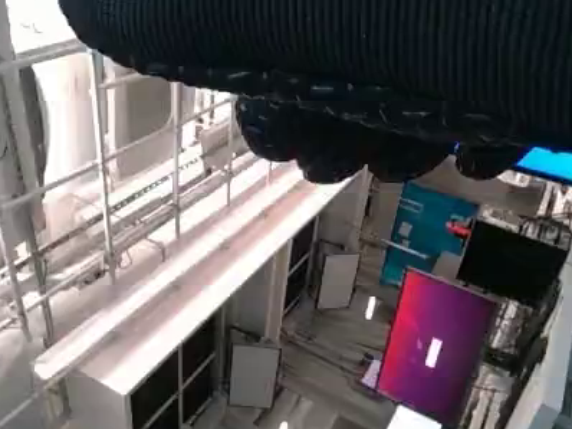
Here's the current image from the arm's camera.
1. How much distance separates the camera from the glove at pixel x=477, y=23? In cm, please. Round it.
about 6 cm
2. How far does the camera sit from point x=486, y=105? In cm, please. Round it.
about 6 cm
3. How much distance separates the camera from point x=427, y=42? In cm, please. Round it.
about 6 cm
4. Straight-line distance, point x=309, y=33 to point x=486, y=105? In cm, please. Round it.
about 2 cm
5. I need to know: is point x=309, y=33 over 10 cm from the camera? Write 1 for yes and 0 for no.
0
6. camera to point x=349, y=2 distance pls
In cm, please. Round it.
about 6 cm
